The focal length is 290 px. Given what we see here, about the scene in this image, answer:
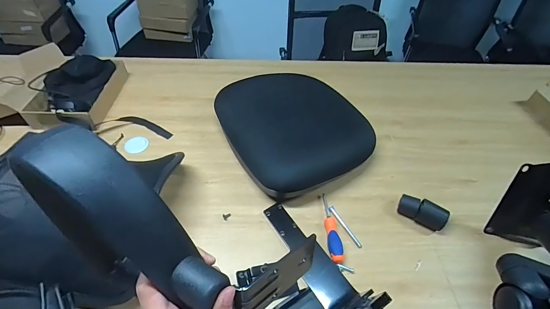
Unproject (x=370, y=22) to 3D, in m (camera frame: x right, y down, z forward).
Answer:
(0.453, -0.629, 1.392)

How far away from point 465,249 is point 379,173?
0.958 ft

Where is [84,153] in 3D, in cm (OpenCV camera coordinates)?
(-14.4, 0.0, 22.2)

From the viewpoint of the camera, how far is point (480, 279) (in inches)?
25.07

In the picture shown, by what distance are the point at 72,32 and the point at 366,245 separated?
2437mm

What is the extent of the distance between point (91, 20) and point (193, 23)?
0.841 metres

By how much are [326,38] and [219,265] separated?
1200 mm

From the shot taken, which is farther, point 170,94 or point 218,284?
point 170,94

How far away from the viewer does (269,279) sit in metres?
0.293

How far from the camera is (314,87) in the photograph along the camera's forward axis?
3.133ft

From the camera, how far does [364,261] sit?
675 mm

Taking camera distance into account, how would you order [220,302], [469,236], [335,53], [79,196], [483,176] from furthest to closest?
[335,53]
[483,176]
[469,236]
[220,302]
[79,196]

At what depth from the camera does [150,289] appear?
247 millimetres

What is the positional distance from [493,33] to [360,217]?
1985 millimetres

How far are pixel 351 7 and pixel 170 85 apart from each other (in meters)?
0.903

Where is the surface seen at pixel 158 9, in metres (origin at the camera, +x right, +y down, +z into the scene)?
(-0.753, -0.938, 1.896)

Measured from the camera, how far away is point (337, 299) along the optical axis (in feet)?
2.025

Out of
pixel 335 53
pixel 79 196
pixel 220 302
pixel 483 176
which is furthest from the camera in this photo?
pixel 335 53

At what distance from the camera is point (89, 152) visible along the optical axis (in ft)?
0.735

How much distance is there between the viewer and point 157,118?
3.220 feet

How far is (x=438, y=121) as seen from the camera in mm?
1126

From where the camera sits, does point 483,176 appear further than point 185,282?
Yes
